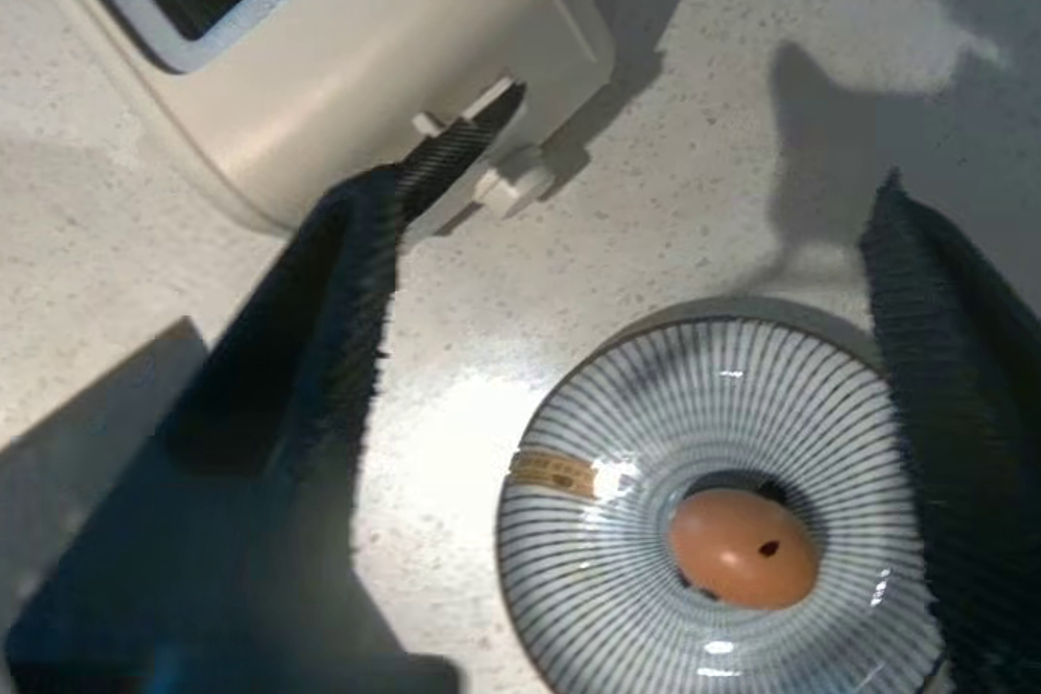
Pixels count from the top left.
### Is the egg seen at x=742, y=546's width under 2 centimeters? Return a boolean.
False

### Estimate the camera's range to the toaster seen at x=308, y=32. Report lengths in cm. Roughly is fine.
27 centimeters

